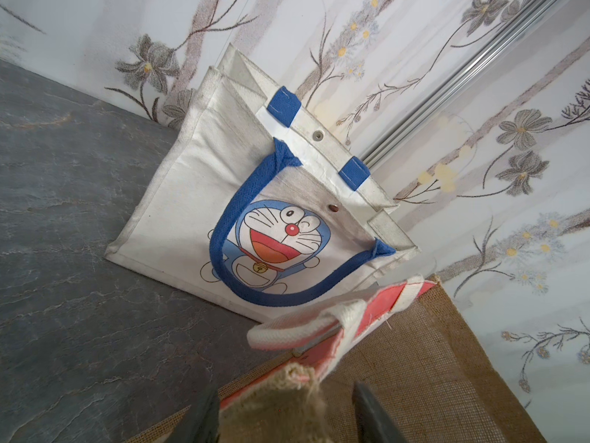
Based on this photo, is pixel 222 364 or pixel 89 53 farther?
pixel 89 53

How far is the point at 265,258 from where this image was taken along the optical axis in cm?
29.7

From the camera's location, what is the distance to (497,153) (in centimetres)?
59.8

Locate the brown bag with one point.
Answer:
(423,364)

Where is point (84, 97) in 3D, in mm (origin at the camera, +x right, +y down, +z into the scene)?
(-302, -166, 340)

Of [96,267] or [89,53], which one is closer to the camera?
[96,267]

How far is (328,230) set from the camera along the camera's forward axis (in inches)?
11.45

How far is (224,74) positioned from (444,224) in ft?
2.16

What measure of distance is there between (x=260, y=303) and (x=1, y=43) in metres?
0.46

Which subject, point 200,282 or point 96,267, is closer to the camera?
point 96,267

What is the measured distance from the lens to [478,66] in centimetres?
61.5

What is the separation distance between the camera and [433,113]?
0.68 metres

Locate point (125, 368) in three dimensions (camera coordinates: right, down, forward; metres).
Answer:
(-0.163, 0.132, 0.232)

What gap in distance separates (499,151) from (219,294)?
2.240ft

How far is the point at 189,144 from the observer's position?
212mm

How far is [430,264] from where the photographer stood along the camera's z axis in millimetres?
673

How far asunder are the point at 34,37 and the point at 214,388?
0.50 meters

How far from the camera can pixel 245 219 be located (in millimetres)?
262
